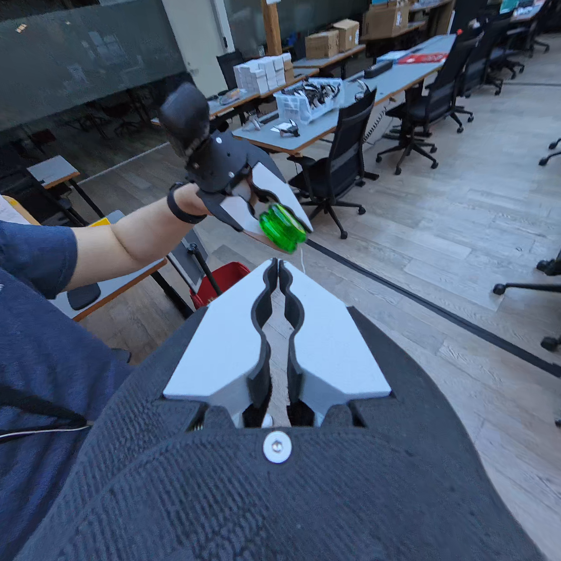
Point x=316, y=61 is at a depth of 374 centimetres.
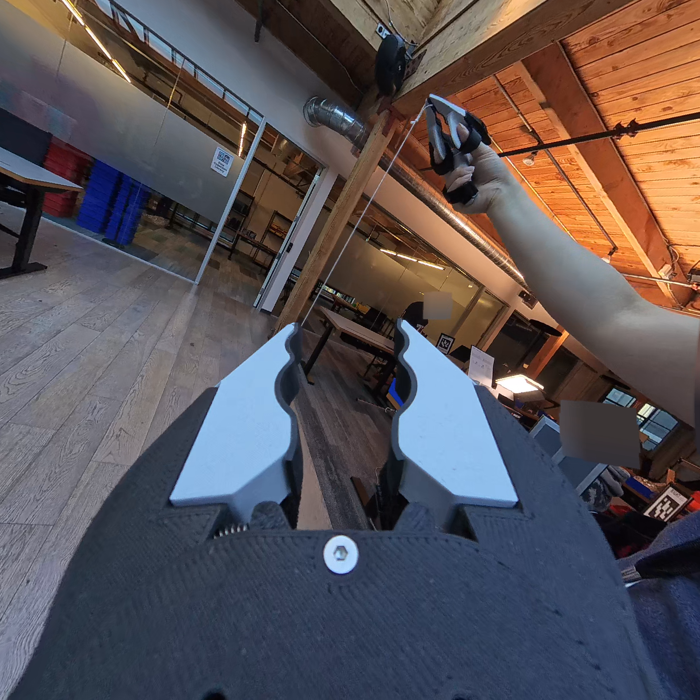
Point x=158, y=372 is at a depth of 204 centimetres.
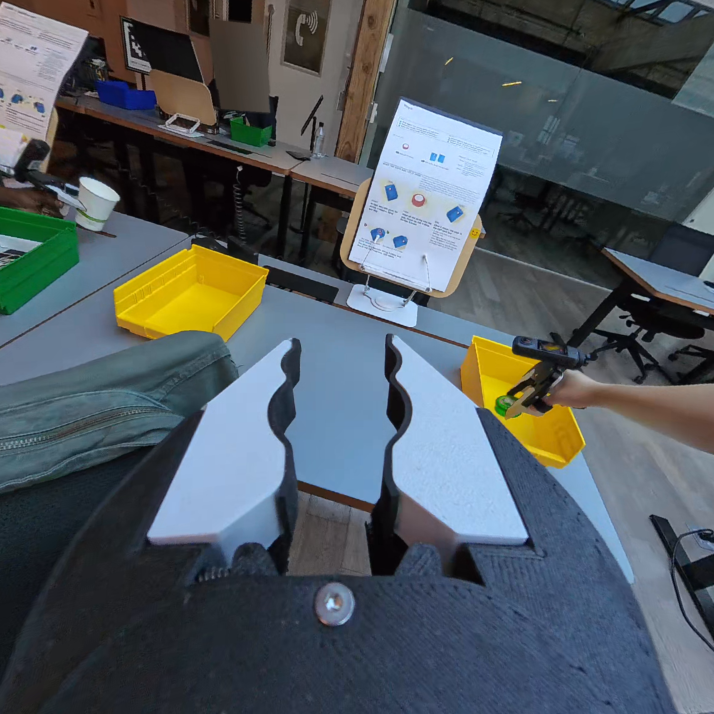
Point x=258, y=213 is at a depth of 310 centimetres.
